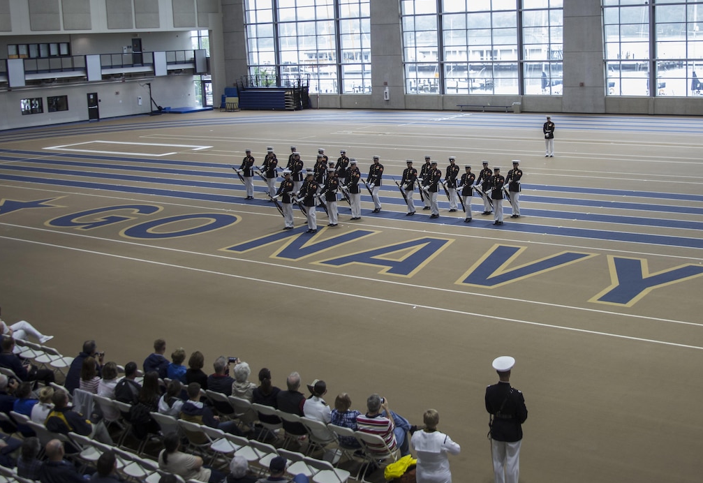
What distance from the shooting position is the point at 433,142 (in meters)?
32.5

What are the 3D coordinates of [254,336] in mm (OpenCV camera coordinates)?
(-1488, 1451, 12588)

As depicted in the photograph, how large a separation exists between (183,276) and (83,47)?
3575 cm

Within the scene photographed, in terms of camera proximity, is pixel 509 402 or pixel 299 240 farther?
pixel 299 240

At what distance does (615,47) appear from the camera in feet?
130

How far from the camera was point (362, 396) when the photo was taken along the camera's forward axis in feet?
33.9

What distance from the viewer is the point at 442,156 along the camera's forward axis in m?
28.6

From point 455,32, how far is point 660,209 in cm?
2657

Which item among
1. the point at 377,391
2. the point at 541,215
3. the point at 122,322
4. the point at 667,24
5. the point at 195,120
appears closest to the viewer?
the point at 377,391

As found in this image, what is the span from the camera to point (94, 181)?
27.3 metres

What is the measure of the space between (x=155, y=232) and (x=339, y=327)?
8381 mm

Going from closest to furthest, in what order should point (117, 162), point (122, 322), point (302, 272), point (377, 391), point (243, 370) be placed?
point (243, 370) < point (377, 391) < point (122, 322) < point (302, 272) < point (117, 162)

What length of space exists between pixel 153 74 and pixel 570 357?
4367 centimetres

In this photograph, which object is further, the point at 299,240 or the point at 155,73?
the point at 155,73

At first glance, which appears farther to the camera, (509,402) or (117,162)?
(117,162)

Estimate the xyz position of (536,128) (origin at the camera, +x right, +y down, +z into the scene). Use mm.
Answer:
(8100, -4968, 35866)

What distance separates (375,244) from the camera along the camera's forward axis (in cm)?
1798

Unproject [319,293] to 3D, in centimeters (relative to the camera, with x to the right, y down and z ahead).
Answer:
(-57, 93, 1465)

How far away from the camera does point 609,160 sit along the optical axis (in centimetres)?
2679

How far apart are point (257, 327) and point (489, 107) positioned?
3319cm

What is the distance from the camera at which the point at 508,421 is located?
762 cm

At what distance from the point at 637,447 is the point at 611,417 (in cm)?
78

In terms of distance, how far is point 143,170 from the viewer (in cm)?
2904
